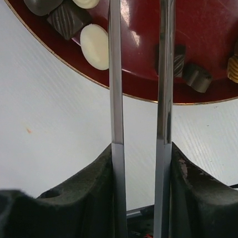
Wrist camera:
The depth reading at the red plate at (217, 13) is 19.9 cm.
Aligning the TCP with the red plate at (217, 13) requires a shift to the right.
